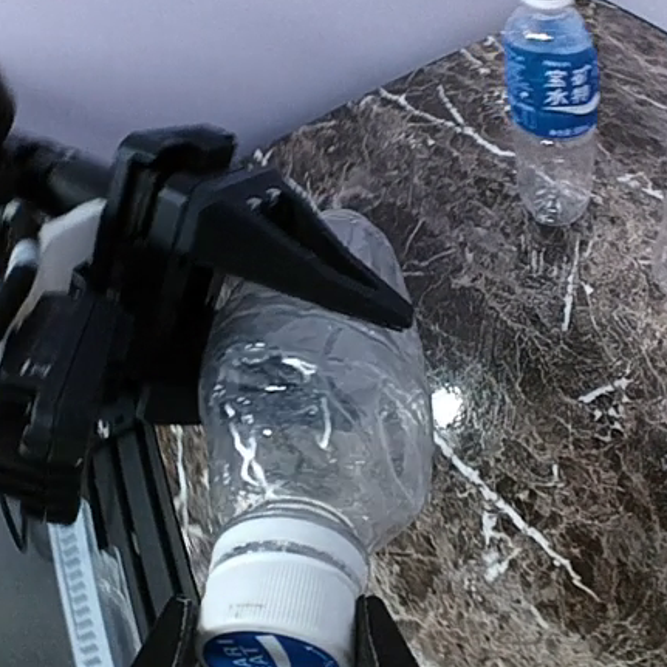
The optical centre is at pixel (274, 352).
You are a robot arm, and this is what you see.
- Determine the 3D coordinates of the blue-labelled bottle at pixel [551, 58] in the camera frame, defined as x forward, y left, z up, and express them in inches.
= (9.9, -6.5, 6.9)
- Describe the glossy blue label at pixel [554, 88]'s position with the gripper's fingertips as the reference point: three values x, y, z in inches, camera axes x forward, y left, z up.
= (6.8, -6.8, 8.4)
